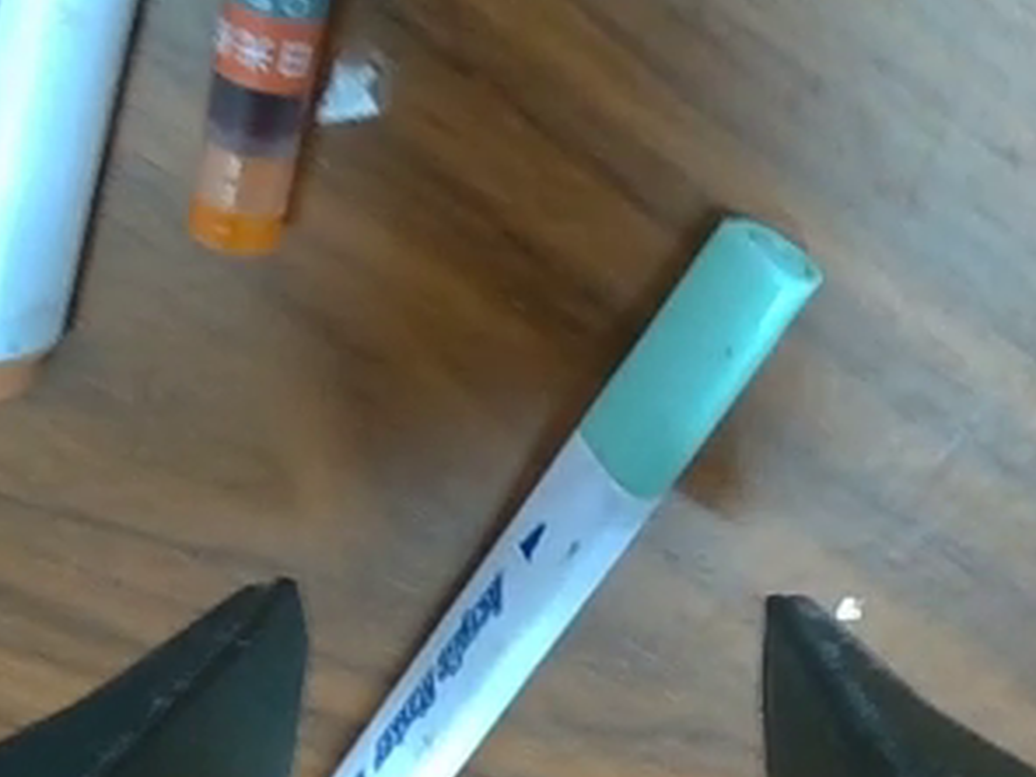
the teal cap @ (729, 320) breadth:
12 mm
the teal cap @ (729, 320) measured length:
31 mm
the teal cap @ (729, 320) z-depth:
142 mm
